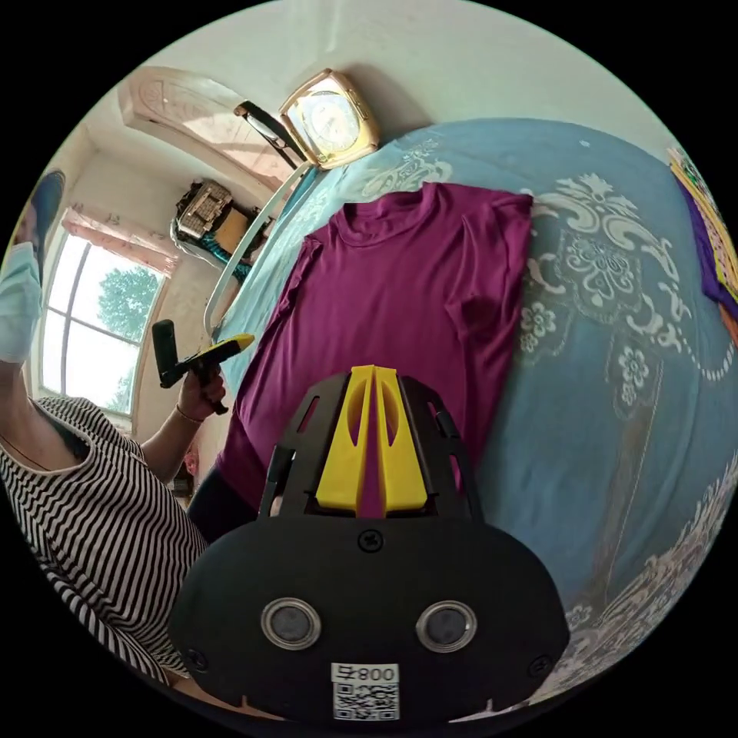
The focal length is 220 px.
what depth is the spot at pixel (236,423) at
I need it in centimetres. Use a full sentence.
The range from the camera to the spot at pixel (236,423) is 48.2 centimetres.
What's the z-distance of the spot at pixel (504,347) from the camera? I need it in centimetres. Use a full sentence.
In this image, the depth of the spot at pixel (504,347) is roughly 20.1 centimetres.
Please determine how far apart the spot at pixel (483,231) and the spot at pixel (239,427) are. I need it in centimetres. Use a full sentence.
Taking depth into account, the spot at pixel (483,231) and the spot at pixel (239,427) are 62.7 centimetres apart.
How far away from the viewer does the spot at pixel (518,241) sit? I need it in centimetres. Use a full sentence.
From the viewpoint of this photo, the spot at pixel (518,241) is 20.5 centimetres away.
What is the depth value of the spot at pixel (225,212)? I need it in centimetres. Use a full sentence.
The camera is separated from the spot at pixel (225,212) by 152.9 centimetres.
